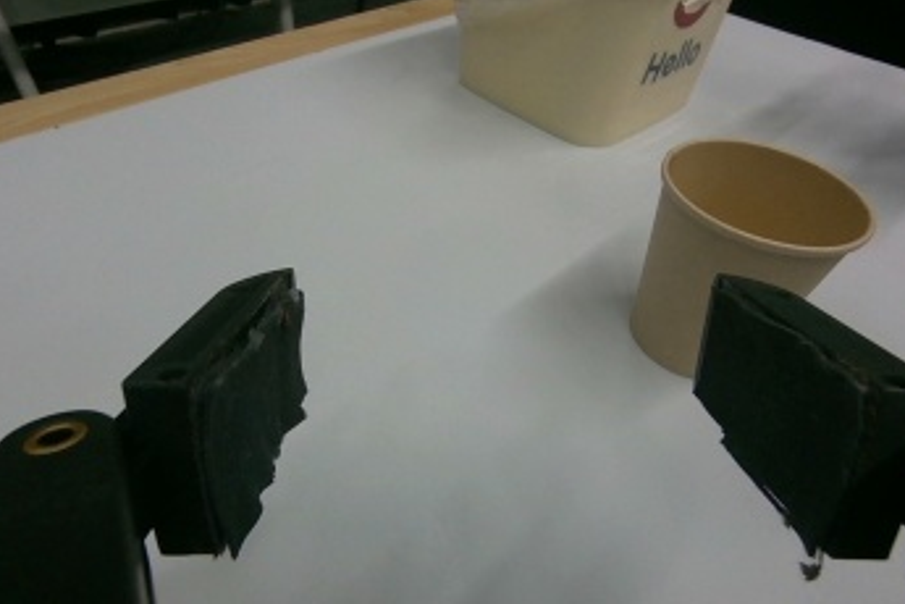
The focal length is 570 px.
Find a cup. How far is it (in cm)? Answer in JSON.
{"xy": [746, 256], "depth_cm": 19.1}
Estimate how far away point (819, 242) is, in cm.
22.2
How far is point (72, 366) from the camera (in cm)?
23.0
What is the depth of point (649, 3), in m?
0.319
